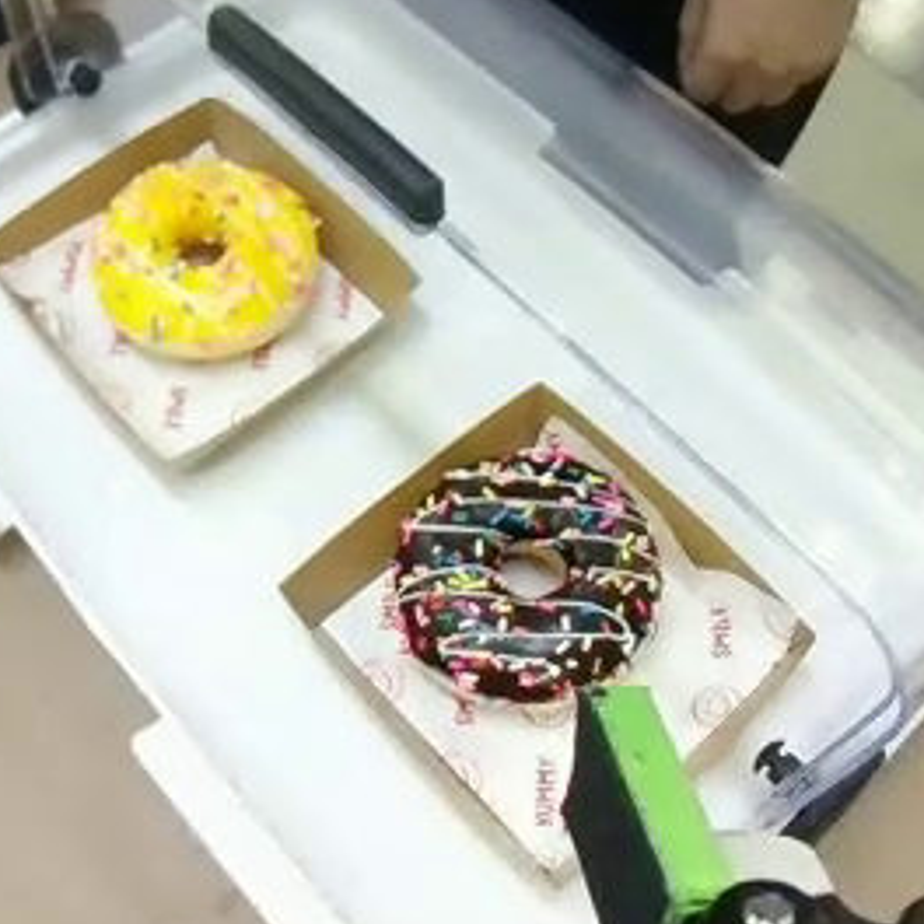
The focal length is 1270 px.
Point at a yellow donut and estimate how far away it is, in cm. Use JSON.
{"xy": [208, 257], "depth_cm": 53.8}
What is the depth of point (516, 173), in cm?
37.9
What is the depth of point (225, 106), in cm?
55.9
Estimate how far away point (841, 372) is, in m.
0.34
